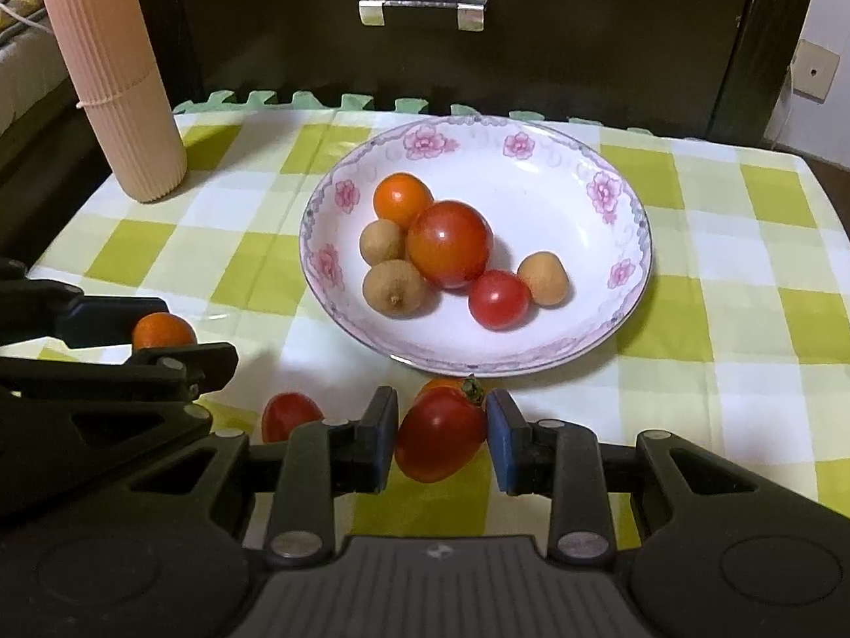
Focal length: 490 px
Would the oblong red tomato seen at <439, 441> lead if the oblong red tomato seen at <439, 441> and the handle got reeled in toward the camera together? Answer: Yes.
If this picture were rotated 180 degrees, would the orange seen at <163, 333> end up to the right or left of the oblong red tomato seen at <439, 441>? Answer: Right.
Suppose a bug flipped the camera feed horizontally. Would the handle then show up to the left or right of the orange seen at <163, 333>? Answer: Left.
In a depth image where larger numbers mean farther from the camera, which would have the larger value, the oblong red tomato seen at <439, 441> or the handle? Answer: The handle.
